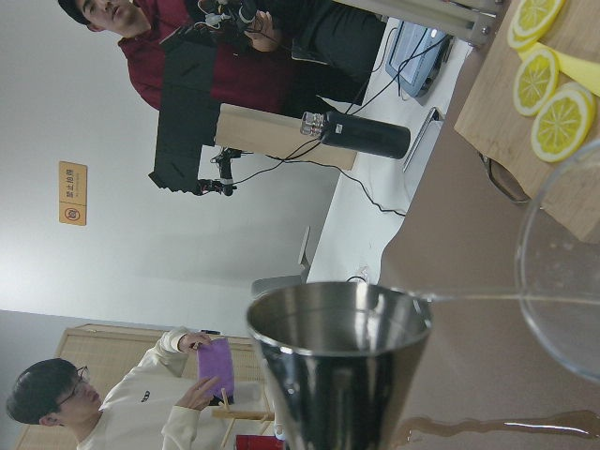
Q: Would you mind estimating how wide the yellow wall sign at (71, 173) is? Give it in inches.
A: 6.1 in
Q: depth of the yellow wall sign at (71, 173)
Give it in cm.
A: 250.7 cm
